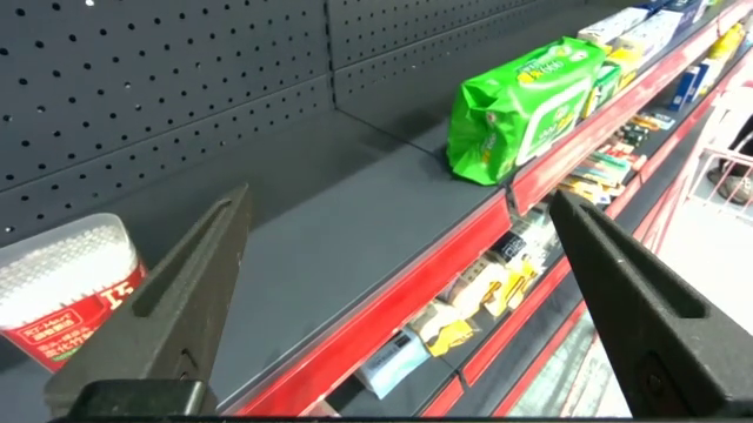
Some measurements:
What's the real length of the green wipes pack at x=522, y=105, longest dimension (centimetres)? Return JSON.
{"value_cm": 21.9}
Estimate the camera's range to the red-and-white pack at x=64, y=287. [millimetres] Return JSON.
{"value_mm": 265}
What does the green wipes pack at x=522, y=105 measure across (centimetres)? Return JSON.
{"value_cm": 10.7}
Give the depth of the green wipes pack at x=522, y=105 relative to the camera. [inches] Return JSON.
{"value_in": 14.6}
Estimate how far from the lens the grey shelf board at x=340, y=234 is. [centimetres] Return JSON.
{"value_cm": 38.0}
